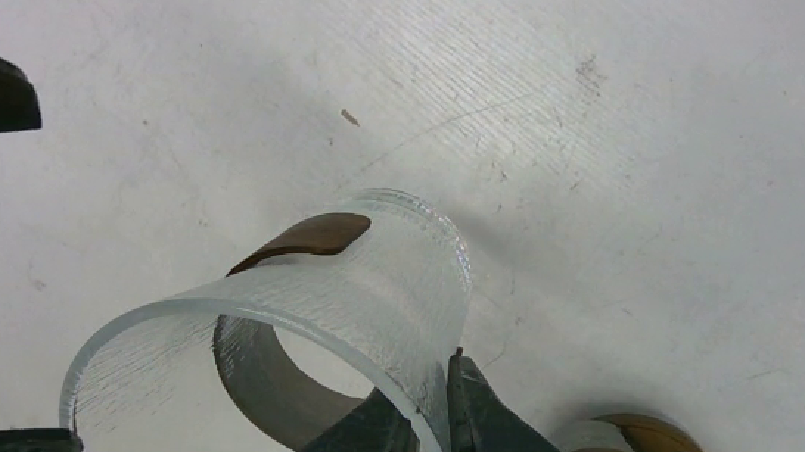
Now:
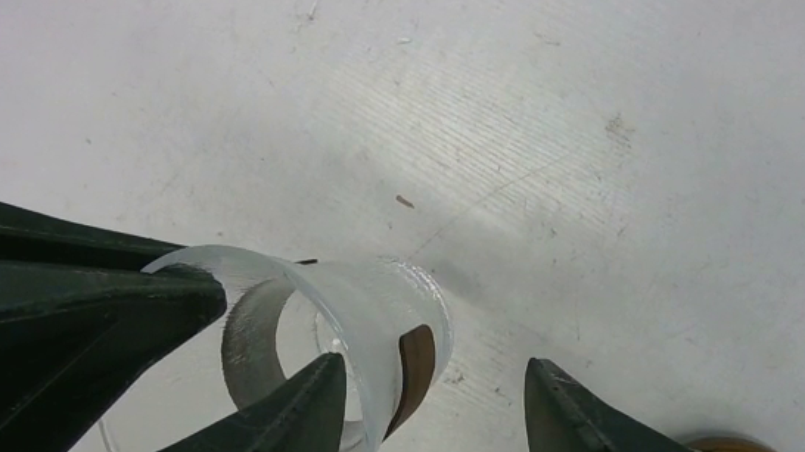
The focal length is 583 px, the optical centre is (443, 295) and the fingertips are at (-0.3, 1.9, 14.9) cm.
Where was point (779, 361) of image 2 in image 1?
[712, 347]
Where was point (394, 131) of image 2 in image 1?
[348, 37]
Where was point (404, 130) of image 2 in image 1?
[360, 37]
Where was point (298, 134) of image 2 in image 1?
[242, 23]
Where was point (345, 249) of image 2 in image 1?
[280, 161]
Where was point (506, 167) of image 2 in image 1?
[464, 96]
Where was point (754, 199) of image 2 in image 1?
[718, 173]
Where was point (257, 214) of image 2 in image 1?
[188, 106]
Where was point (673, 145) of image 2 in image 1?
[644, 100]
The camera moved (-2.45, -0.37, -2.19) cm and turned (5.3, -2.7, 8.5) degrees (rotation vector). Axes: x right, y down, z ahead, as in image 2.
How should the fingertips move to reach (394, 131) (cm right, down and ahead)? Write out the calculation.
In image 1: (348, 37)
Lens distortion: small
With the camera's turn undone = (348, 37) rotated by (-5.3, 2.7, -8.5) degrees = (347, 115)
Parallax in x = 347 − 394 = -47 px
Pixels from centre = 347 − 443 = -96 px
Depth = (focal length × move right − pixels from centre × move ahead) / parallax = (583 × (-2.45) − (-96) × (-2.19)) / (-47) = (-1428.35 − 210.24) / (-47) = -1638.59 / (-47) = 34.9 cm
Right of the camera = (x − centre x) × depth / focal length = (394 − 443) × 34.9 / 583 = -2.9 cm
Down from the camera = (y − centre y) × depth / focal length = (131 − 295) × 34.9 / 583 = -9.8 cm
Offset = (right, down, depth) − fingertips = (-2.9, -9.8, 34.9) − (-0.3, 1.9, 14.9) = (-2.6, -11.7, 20.0) cm
If I closed now, would that point be between the fingertips? no
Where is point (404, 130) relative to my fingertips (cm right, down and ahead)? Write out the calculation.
In image 1: (360, 37)
Lens distortion: small
With the camera's turn undone = (360, 37) rotated by (-5.3, 2.7, -8.5) degrees = (358, 113)
Parallax in x = 358 − 404 = -46 px
Pixels from centre = 358 − 443 = -85 px
Depth = (focal length × move right − pixels from centre × move ahead) / parallax = (583 × (-2.45) − (-85) × (-2.19)) / (-46) = (-1428.35 − 186.15) / (-46) = -1614.5 / (-46) = 35.1 cm
Right of the camera = (x − centre x) × depth / focal length = (404 − 443) × 35.1 / 583 = -2.3 cm
Down from the camera = (y − centre y) × depth / focal length = (130 − 295) × 35.1 / 583 = -9.9 cm
Offset = (right, down, depth) − fingertips = (-2.3, -9.9, 35.1) − (-0.3, 1.9, 14.9) = (-2.0, -11.8, 20.2) cm
If I closed now, would that point be between the fingertips? no
